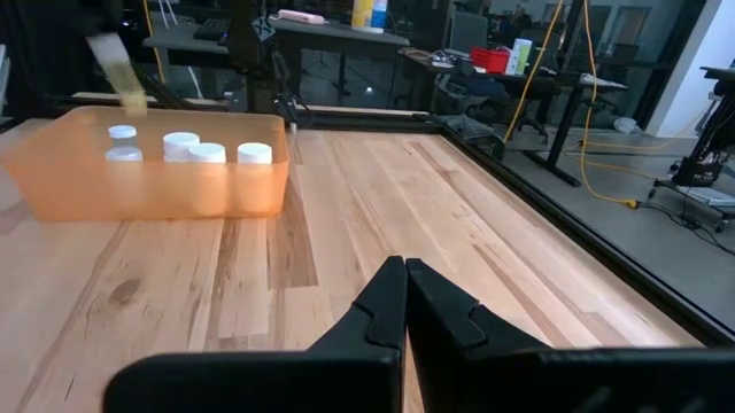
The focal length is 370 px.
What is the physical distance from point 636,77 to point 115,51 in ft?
16.440

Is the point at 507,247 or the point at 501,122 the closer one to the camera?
the point at 507,247

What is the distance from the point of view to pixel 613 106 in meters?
4.151

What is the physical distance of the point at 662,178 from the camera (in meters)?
3.234

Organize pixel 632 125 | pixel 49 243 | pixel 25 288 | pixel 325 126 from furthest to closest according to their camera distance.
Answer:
pixel 632 125 > pixel 325 126 > pixel 49 243 > pixel 25 288

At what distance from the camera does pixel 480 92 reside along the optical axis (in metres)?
2.739

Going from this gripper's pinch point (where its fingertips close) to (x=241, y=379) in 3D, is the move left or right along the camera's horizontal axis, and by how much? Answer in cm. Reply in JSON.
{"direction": "left", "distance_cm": 2.3}

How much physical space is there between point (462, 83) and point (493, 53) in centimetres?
29.4

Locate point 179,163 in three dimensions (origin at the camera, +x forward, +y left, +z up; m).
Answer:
(0.367, 0.194, 0.044)

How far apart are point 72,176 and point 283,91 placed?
1.307 feet

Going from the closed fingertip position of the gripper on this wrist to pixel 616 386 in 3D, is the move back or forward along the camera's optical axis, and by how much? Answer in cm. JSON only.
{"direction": "back", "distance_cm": 7.3}

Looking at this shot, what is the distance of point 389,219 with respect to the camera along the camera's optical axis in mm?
457

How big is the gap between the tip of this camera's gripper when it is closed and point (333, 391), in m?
0.075

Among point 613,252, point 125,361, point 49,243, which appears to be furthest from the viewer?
point 613,252

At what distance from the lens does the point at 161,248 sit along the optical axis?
0.356 meters

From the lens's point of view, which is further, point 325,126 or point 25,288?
point 325,126

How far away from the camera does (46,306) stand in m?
0.277

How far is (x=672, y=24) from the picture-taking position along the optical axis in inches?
143.83

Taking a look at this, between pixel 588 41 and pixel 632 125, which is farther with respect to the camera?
pixel 632 125

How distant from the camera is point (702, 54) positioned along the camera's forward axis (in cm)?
356.6

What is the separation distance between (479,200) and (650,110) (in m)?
4.623

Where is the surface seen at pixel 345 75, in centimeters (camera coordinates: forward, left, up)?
(323.9, 25.8, 116.0)

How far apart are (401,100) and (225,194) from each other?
9.442 ft

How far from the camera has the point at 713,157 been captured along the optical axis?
2.750 metres

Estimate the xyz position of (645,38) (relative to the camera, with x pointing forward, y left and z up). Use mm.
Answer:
(3668, -2712, 1696)

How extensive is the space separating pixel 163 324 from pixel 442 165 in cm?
48.2

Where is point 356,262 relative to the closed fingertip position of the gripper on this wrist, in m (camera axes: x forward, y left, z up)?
(0.264, 0.029, -0.036)
